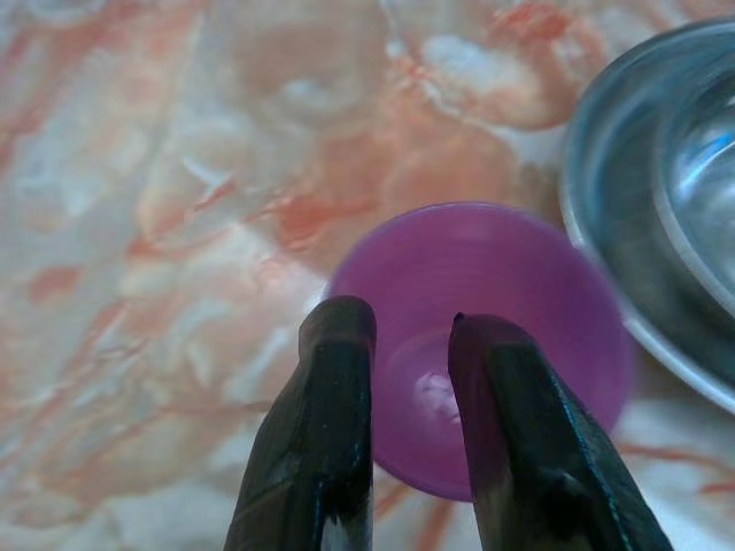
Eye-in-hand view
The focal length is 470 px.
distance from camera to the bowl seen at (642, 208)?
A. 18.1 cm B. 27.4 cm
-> A. 18.1 cm
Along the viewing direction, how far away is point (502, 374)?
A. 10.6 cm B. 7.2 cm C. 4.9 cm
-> B. 7.2 cm
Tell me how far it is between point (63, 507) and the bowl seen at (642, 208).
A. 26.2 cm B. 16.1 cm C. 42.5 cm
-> A. 26.2 cm
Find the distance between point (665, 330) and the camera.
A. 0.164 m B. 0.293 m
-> A. 0.164 m
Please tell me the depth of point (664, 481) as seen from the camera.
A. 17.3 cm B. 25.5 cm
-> A. 17.3 cm
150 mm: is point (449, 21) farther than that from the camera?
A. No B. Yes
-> B. Yes
